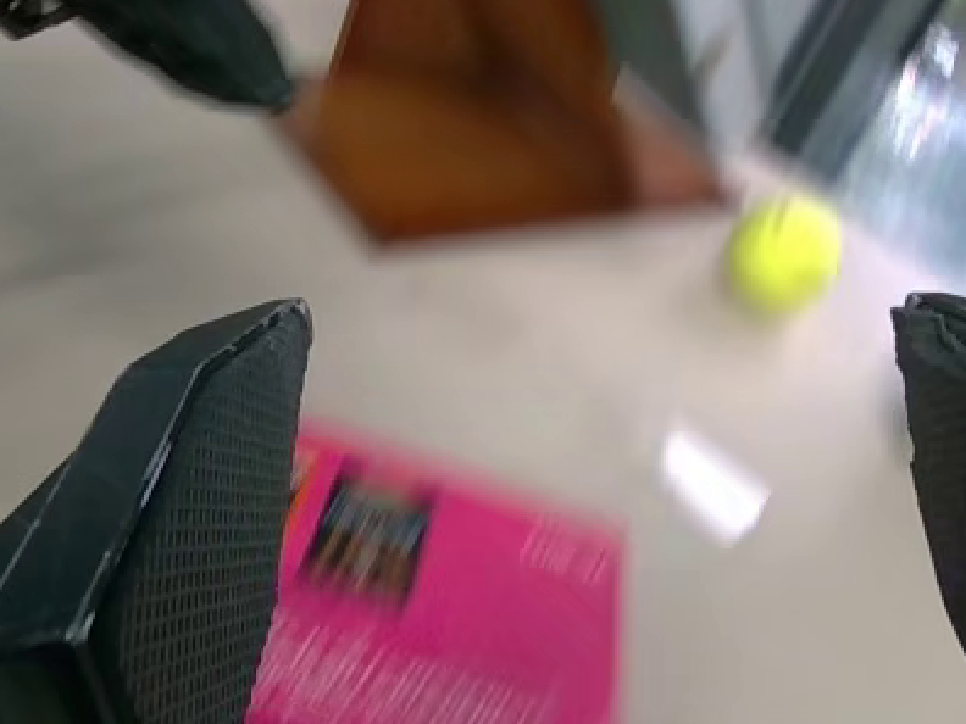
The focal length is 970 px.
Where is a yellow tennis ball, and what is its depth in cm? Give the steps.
Pixel: (786, 242)
Opposite edges: (730, 255), (840, 255)
Size in pixels = 840 - 730 = 110 px
Physical size ≈ 5.6 cm
Depth = focal length × physical size / size in pixels = 970 × 5.6 / 110 = 49.4 cm
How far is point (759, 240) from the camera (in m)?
0.49
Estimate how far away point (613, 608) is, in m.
0.28
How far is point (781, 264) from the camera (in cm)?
48.7
